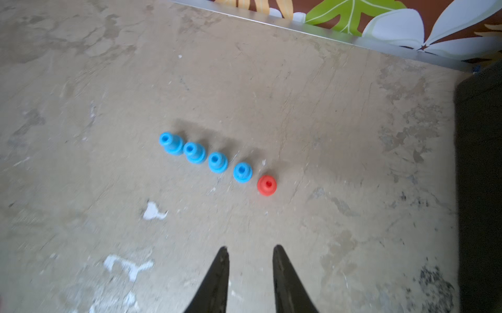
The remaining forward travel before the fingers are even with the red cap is 11.7 cm.
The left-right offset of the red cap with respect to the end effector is 2.0 cm right.
